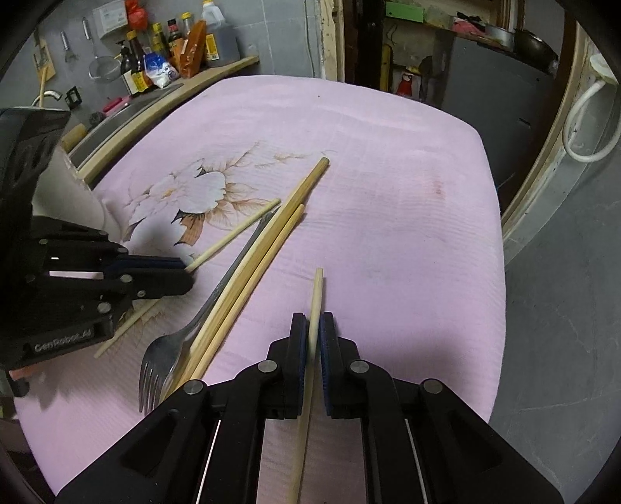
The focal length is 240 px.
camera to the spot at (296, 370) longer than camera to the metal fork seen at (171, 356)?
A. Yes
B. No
B. No
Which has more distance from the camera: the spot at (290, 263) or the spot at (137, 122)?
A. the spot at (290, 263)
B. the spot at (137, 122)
B. the spot at (137, 122)
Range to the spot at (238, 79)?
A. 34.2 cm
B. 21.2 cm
A. 34.2 cm
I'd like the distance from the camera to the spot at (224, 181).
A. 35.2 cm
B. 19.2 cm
B. 19.2 cm
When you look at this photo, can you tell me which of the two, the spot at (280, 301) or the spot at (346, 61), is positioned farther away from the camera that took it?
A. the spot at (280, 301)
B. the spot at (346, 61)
B. the spot at (346, 61)
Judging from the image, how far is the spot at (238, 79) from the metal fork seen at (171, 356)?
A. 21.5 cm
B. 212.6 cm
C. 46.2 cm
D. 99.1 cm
C. 46.2 cm
